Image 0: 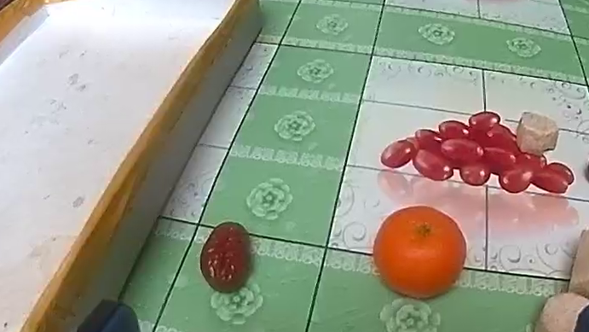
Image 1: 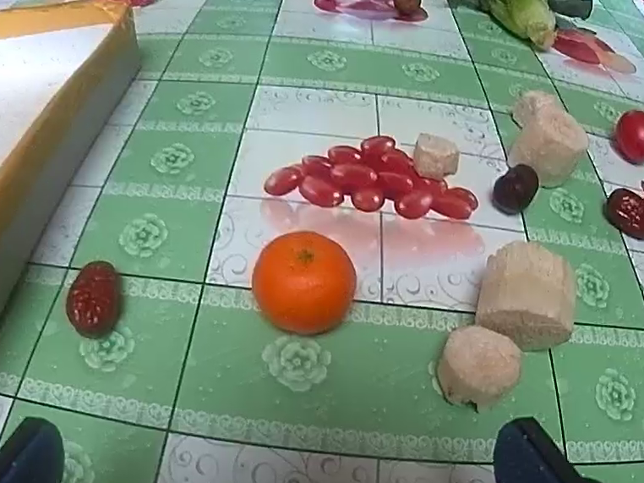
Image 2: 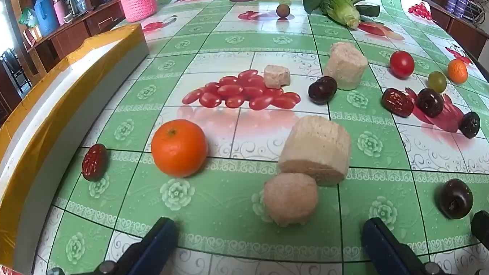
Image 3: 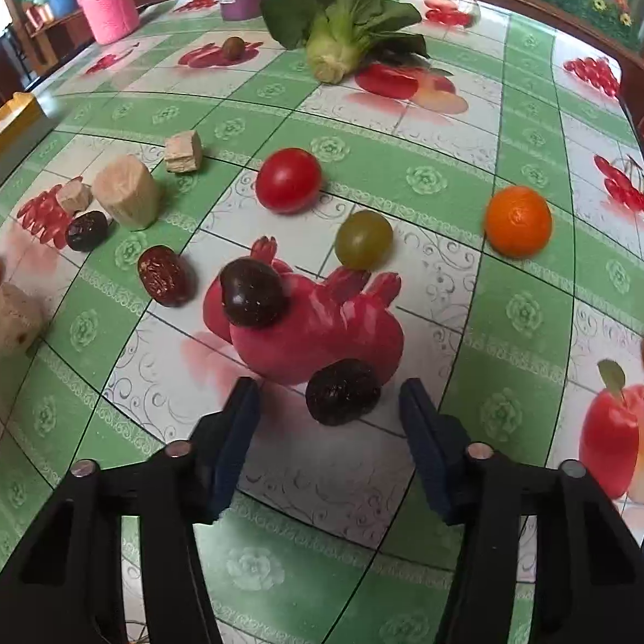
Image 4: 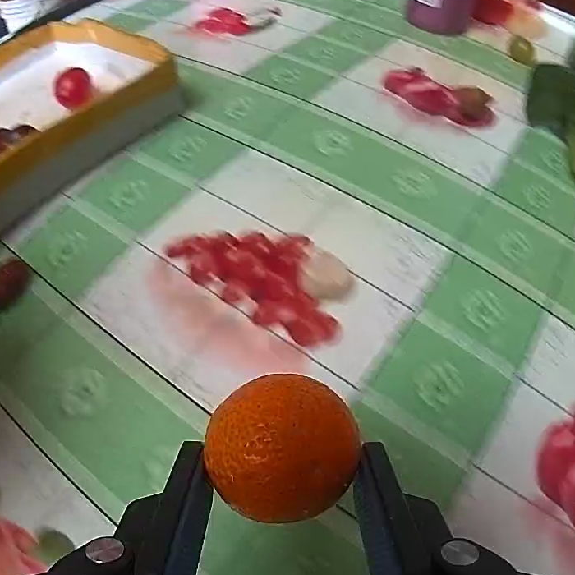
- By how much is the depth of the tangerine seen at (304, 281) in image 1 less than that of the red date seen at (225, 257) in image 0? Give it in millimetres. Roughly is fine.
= 29
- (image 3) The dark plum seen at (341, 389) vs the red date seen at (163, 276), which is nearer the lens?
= dark plum
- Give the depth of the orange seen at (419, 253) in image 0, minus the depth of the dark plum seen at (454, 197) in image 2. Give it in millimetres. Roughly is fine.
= 85
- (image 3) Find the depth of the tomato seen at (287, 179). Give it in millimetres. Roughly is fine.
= 142
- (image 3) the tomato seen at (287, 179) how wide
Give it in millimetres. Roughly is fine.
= 31
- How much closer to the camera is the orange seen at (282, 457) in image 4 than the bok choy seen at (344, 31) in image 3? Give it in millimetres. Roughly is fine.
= 91
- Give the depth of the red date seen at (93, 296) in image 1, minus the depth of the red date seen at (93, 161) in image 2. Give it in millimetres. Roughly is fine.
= 53
